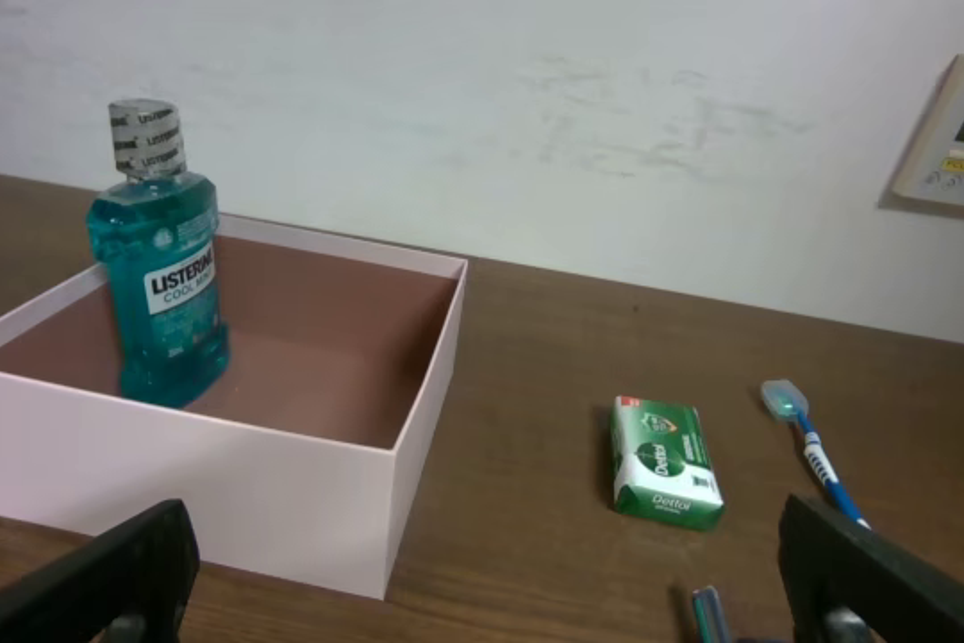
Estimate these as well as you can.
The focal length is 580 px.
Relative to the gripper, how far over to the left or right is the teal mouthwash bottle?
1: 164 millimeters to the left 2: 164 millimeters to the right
1
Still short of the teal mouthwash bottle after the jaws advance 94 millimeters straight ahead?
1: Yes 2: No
1
